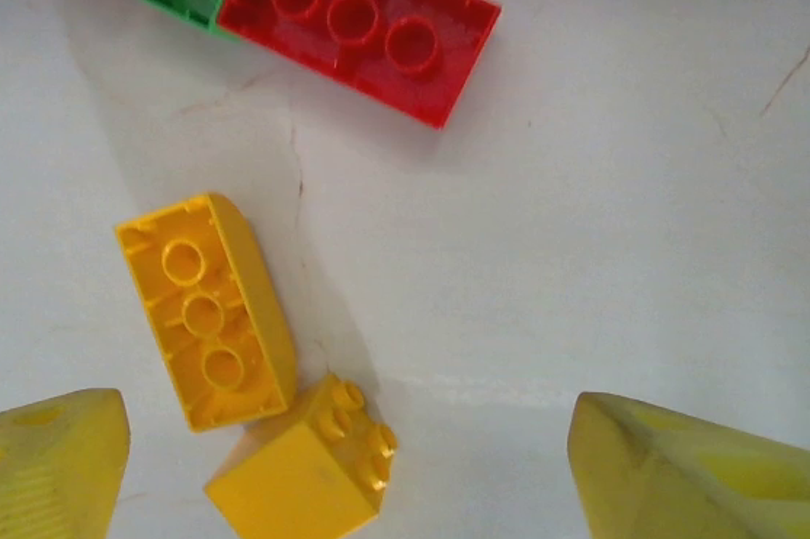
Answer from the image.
Q1. If this photo were flipped upside down, would the red brick at pixel column 358, row 18 appear above the yellow brick at pixel column 207, row 308?
[a] no
[b] yes
A1. a

Q2. If the gripper were directly over the yellow brick at pixel column 207, row 308 but should be over the red brick at pixel column 358, row 18, which way should it shift to correct the error, left or right?
[a] left
[b] right
A2. b

Q3. Suppose a robot must pull the yellow brick at pixel column 207, row 308, not push it, so it lines up with the image centre. Which side of the yellow brick at pixel column 207, row 308 should the gripper hold, left or right?
[a] right
[b] left
A3. a

